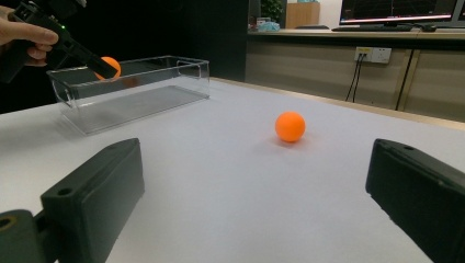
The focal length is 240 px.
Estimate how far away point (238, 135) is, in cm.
35.1
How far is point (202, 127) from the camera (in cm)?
37.9
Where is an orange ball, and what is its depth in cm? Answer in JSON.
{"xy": [290, 125], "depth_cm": 30.5}
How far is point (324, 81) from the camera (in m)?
1.572
